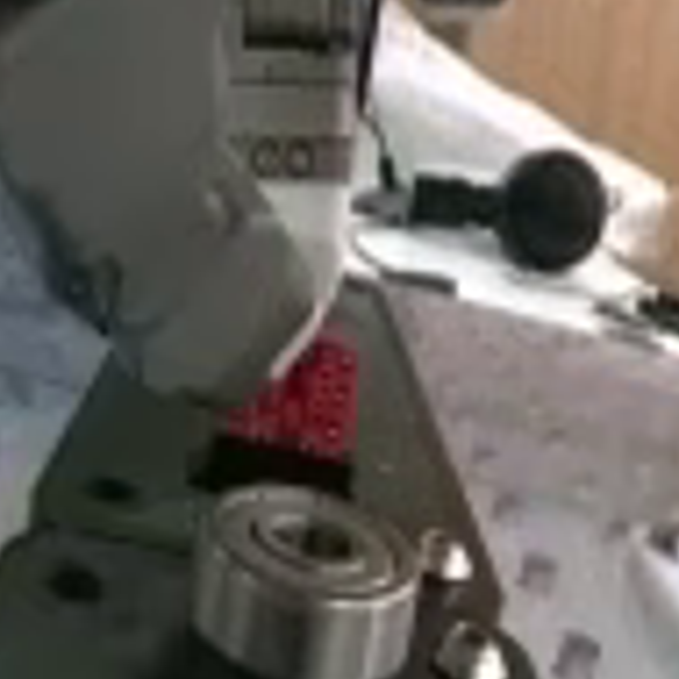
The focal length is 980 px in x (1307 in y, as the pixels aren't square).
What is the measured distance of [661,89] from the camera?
265.8cm

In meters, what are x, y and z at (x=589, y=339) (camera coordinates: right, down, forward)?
(0.100, 0.000, 0.386)

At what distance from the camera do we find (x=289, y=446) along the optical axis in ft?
0.53

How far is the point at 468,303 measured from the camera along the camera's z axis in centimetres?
38.4

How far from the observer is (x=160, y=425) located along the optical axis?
0.17 m

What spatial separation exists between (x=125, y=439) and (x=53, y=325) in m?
0.08

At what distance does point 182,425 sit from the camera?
178mm

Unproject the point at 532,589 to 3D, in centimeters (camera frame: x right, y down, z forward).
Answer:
(3.4, 3.3, 17.3)

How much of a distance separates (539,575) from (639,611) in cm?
1.8

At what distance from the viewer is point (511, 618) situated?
16.2cm

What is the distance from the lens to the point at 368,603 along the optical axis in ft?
0.32

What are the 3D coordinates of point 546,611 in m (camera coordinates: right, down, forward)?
(0.035, 0.034, 0.166)

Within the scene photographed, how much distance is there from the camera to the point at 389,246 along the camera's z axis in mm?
897

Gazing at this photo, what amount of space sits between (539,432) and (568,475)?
0.084ft

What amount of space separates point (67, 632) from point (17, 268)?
0.562ft

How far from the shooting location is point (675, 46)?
264.2cm
